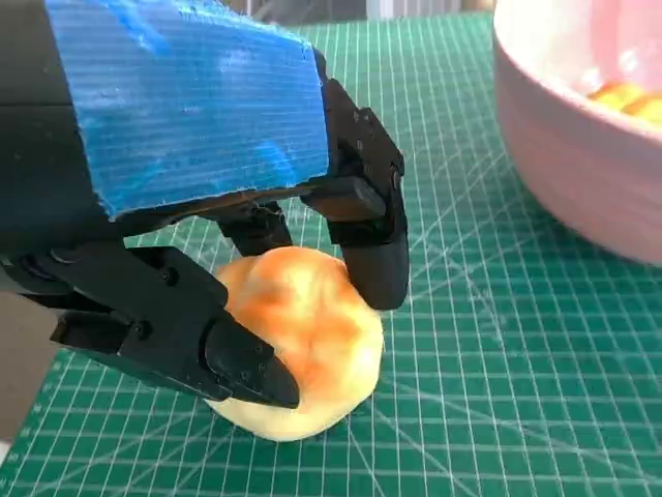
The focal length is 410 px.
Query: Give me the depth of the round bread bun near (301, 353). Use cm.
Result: 13.8 centimetres
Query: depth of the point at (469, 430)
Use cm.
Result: 15.6 centimetres
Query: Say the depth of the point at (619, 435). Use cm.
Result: 14.9 centimetres
